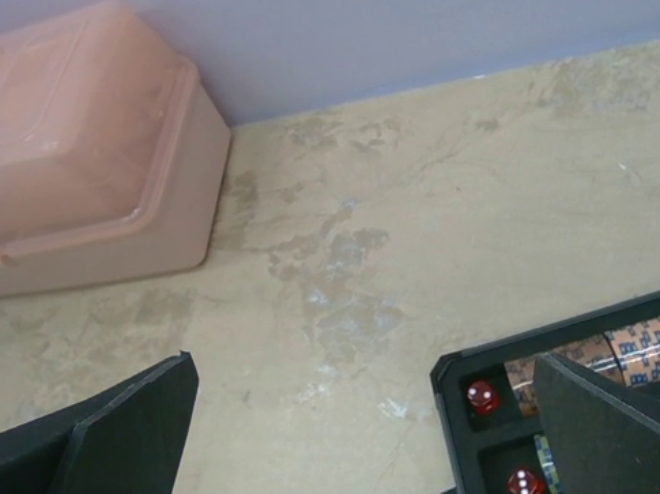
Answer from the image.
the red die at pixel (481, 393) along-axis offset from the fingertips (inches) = 5.4
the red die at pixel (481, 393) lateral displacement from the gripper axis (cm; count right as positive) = 7.9
